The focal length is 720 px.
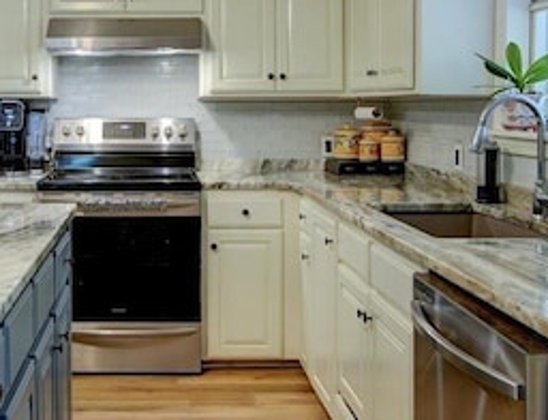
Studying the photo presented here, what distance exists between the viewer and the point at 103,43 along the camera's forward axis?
11.4 ft

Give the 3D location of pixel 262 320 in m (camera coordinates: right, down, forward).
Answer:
(-0.08, 0.53, 3.65)

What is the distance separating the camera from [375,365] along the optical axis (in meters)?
2.41

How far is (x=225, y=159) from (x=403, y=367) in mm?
2171

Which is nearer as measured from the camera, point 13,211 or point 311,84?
point 13,211

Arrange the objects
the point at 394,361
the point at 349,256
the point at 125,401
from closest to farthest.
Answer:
the point at 394,361 → the point at 349,256 → the point at 125,401

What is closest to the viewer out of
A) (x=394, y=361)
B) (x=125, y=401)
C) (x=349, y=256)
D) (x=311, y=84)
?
(x=394, y=361)

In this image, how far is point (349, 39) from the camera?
3.77 meters

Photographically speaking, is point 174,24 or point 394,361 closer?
point 394,361

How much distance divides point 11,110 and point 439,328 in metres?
2.77

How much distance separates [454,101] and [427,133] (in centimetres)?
36

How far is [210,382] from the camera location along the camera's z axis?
11.4 ft

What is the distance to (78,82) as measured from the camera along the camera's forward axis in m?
3.89

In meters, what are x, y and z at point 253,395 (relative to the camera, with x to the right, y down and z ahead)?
(-0.11, 0.82, 3.36)

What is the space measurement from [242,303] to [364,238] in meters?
1.30

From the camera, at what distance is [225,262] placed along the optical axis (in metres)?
3.59

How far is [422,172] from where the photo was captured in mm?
3630

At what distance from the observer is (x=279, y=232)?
360cm

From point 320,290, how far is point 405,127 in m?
1.18

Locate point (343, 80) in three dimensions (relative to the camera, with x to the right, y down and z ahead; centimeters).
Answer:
(35, -69, 385)

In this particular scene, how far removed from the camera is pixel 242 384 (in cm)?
348

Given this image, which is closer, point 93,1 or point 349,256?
point 349,256

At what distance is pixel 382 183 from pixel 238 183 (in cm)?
67
